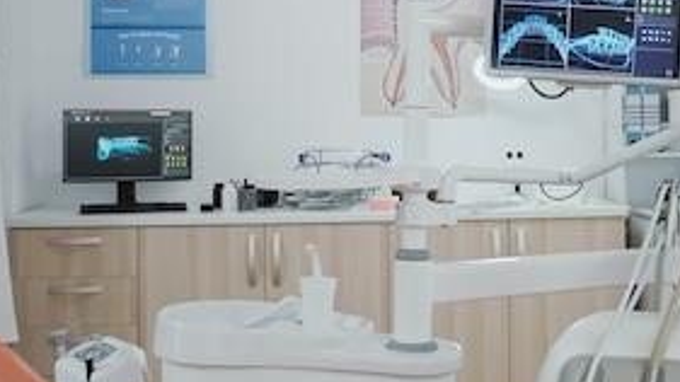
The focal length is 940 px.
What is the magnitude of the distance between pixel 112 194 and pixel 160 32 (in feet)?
2.42

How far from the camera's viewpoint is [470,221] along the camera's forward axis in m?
3.80

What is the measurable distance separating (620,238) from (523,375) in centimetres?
69

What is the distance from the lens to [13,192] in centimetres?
410

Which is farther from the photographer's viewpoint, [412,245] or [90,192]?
[90,192]

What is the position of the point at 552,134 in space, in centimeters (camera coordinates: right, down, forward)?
(98, -26, 427)

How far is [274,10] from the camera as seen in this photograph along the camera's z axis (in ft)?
14.0

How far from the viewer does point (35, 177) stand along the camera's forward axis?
14.2 ft

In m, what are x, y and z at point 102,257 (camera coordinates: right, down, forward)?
(-0.89, 0.25, 3.84)

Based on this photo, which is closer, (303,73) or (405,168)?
(405,168)

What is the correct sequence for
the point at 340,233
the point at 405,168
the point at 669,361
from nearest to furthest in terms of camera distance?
1. the point at 669,361
2. the point at 405,168
3. the point at 340,233

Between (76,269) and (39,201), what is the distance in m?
0.63

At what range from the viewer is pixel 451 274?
1862mm

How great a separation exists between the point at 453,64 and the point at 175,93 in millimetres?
1246

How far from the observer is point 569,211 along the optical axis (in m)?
3.80

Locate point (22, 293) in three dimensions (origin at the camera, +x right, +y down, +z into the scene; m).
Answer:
(-1.18, 0.38, 3.86)

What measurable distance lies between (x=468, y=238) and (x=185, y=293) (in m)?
1.12

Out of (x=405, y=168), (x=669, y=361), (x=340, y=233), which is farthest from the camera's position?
(x=340, y=233)

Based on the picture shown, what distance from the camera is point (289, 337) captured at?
6.32 feet

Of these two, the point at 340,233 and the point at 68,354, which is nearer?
the point at 68,354

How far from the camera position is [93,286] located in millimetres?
3820

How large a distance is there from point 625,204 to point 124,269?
2.08m

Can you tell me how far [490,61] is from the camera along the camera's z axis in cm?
181
